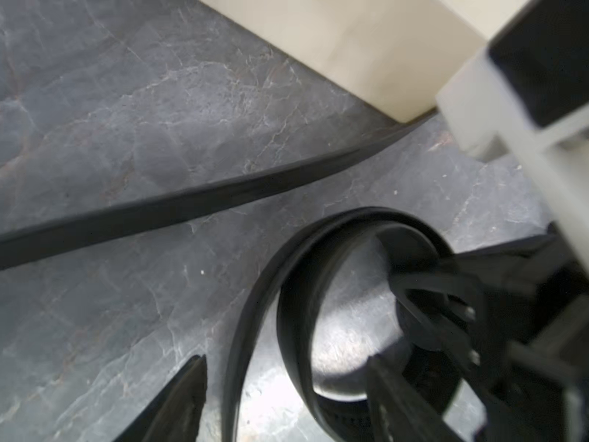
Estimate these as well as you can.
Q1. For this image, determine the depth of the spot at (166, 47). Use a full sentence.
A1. The depth of the spot at (166, 47) is 13.4 centimeters.

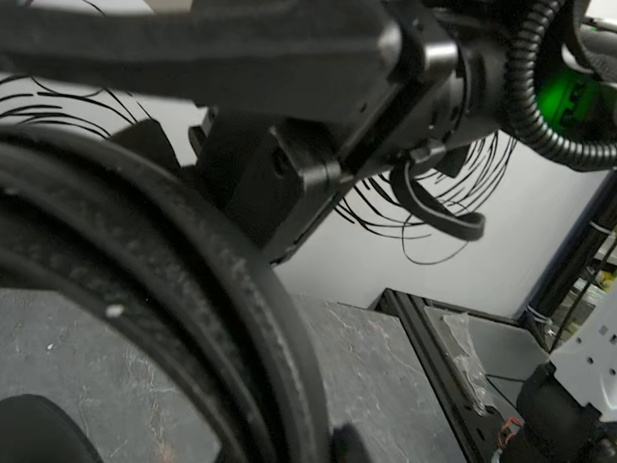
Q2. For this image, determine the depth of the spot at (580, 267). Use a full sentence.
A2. The depth of the spot at (580, 267) is 80.9 centimeters.

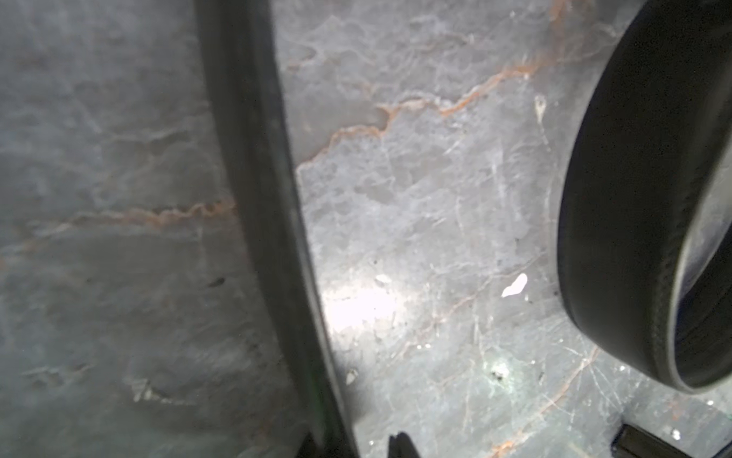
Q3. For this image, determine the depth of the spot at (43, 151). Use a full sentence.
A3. The depth of the spot at (43, 151) is 5.7 centimeters.

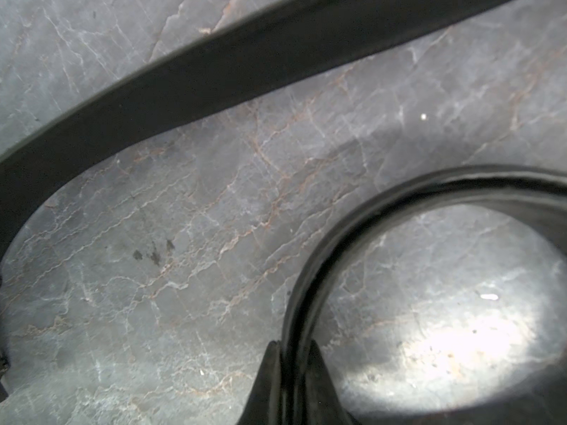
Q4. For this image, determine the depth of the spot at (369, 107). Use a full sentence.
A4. The depth of the spot at (369, 107) is 10.0 centimeters.

